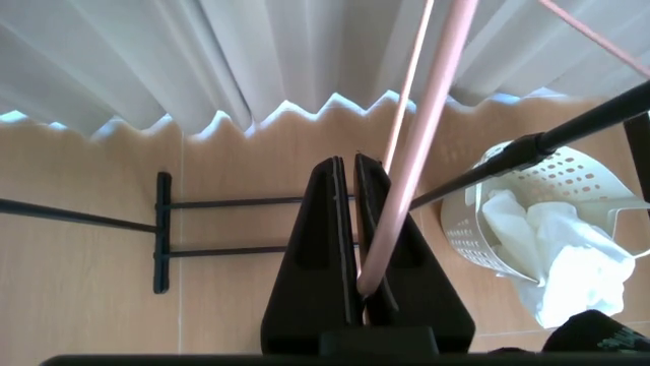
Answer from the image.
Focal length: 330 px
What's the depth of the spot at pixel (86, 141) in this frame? 1176 millimeters
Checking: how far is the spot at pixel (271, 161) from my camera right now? 1181 millimeters
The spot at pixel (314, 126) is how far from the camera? 1216 millimeters
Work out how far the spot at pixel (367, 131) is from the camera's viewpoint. 1218 millimeters
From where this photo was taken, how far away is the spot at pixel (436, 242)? 1138 millimeters
